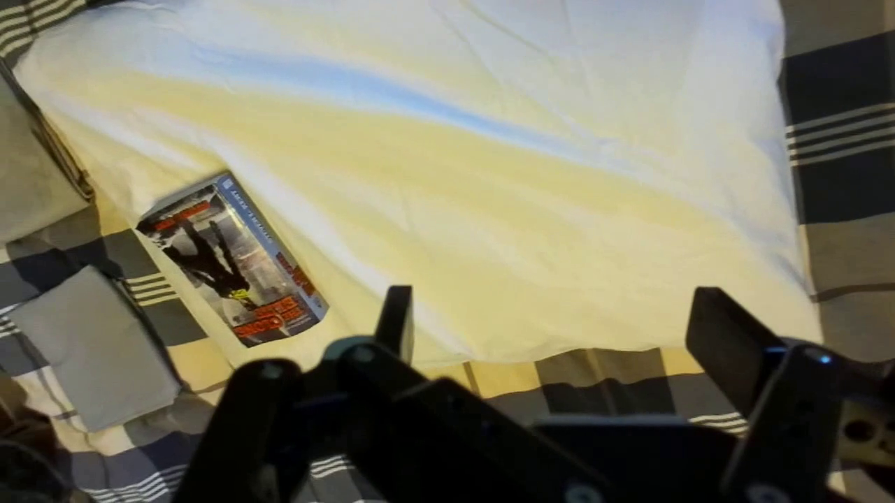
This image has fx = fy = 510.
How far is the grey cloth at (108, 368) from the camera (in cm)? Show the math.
Real size ≈ 20.2 cm
Edges: (54, 288), (141, 415)
Size in the image = sqrt((141 - 54)^2 + (415 - 288)^2) = 154 px
Depth = focal length * real size / size in the image = 510 * 20.2 / 154 = 66.9 cm
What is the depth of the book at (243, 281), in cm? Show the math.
Real size ≈ 17.2 cm
Edges: (178, 193), (286, 338)
Size in the image = sqrt((286 - 178)^2 + (338 - 193)^2) = 181 px
Depth = focal length * real size / size in the image = 510 * 17.2 / 181 = 48.5 cm
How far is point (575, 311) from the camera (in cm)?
45.7
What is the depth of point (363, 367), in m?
0.11
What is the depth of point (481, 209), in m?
0.43
